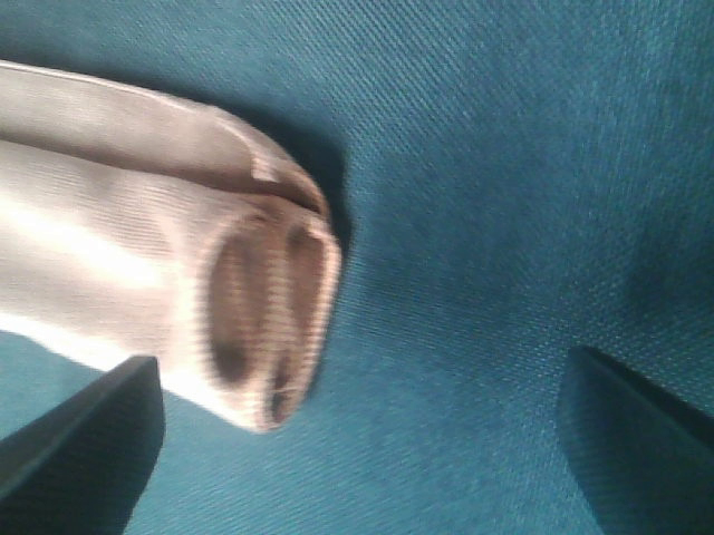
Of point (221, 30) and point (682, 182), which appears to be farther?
point (221, 30)

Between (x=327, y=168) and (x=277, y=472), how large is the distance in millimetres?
112

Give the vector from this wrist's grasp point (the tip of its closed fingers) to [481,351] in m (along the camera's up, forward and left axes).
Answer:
(-0.001, 0.052, -0.038)

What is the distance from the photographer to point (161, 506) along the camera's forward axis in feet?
0.76

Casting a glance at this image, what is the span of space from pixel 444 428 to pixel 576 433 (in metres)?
0.07

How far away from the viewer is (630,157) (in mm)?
149

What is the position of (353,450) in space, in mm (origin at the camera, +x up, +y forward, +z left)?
(-70, 194, 1)

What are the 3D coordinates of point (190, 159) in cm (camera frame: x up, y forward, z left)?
(3.0, 18.8, 5.6)

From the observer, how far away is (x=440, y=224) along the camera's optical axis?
0.558 ft

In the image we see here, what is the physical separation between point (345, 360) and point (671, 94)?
0.402 ft

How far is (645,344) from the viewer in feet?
0.50

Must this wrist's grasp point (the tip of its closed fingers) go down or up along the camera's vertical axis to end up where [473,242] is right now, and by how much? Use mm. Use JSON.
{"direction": "up", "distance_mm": 33}

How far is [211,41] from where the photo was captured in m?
0.19

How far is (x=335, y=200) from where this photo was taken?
181mm

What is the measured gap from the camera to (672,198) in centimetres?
14.6

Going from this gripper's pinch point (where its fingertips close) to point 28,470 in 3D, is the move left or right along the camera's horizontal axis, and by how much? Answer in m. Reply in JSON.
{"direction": "left", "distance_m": 0.044}

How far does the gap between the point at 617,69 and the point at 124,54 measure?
6.57 inches

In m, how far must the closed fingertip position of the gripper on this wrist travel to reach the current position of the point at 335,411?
0.08

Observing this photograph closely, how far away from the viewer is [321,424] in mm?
194

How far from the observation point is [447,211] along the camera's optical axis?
169mm

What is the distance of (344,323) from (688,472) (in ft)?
0.39

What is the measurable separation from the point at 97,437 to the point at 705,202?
147mm

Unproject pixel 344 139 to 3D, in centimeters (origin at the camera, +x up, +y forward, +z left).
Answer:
(3.5, 17.9, 0.4)

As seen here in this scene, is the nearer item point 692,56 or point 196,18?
point 692,56

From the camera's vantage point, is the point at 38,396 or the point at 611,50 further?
the point at 38,396
